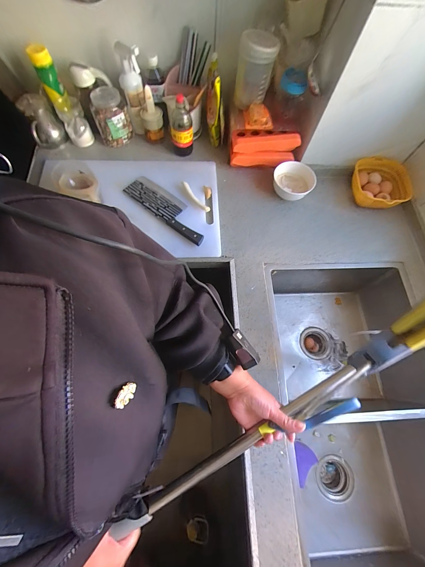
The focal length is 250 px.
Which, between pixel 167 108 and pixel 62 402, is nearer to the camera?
pixel 62 402

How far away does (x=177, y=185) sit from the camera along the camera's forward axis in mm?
796

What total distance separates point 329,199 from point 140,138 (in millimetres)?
673

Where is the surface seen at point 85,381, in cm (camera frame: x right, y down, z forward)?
(-9.9, 7.6, 19.1)

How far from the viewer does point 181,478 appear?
43.3 centimetres

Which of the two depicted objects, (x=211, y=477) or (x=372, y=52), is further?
(x=211, y=477)

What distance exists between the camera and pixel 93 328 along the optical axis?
7.16 inches

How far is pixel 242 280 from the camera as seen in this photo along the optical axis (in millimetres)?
684

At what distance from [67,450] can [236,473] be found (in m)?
1.198

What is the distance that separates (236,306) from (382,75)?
2.129 feet

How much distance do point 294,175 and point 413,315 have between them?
0.539 meters

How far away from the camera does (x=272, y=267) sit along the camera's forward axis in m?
0.705

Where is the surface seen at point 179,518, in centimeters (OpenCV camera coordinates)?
(-13.4, 94.7, 98.9)

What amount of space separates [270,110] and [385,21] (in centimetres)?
30.2

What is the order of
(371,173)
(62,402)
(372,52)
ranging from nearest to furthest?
(62,402) < (372,52) < (371,173)

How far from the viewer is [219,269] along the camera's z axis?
0.732 m

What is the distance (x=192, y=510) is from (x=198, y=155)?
1381mm

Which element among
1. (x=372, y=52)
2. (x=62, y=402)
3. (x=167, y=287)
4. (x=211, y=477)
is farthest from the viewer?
(x=211, y=477)

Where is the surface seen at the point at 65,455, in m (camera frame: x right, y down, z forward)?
(-0.089, 0.104, 0.148)

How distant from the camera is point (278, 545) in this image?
1.594 ft

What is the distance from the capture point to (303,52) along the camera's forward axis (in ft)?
2.140

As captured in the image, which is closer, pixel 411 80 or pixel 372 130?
pixel 411 80

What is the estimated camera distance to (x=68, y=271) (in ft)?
0.550
